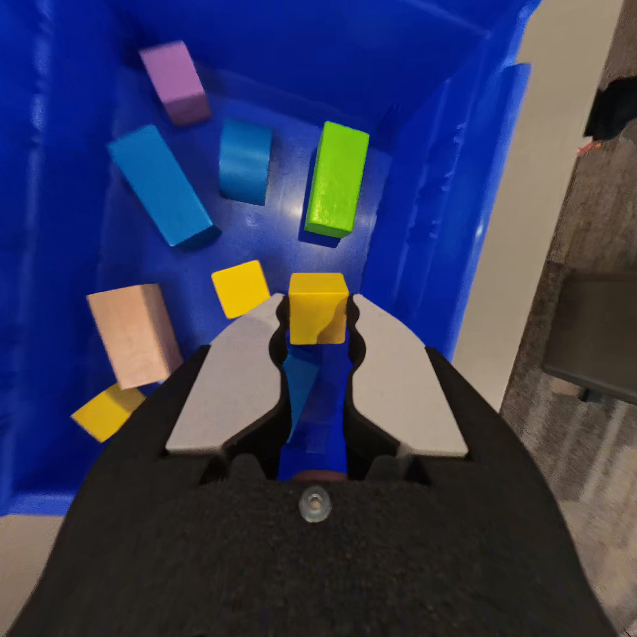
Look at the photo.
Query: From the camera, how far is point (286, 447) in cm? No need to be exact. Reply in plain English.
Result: Point (286, 447) sits about 22 cm away.
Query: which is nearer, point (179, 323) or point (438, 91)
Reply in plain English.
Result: Point (438, 91), I think.
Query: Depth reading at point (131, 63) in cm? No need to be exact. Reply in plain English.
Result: It's about 17 cm away.
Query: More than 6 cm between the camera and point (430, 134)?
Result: yes
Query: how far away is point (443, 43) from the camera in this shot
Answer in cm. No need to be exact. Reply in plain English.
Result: 13 cm, roughly.
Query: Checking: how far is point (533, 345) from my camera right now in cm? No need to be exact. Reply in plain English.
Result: The camera is 107 cm from point (533, 345).
